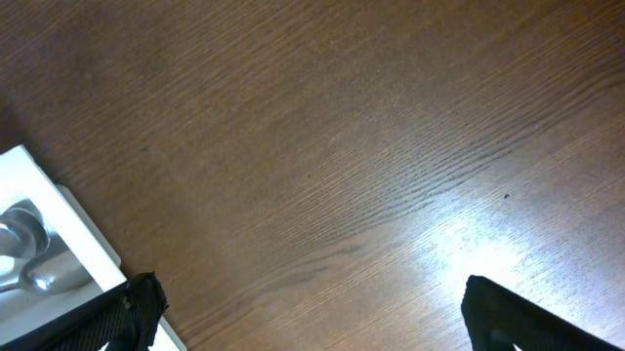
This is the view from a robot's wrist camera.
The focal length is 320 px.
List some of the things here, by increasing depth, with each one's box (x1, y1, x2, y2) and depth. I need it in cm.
metal spoon: [0, 239, 92, 295]; 24.9 cm
white plastic tray: [0, 146, 186, 351]; 26.1 cm

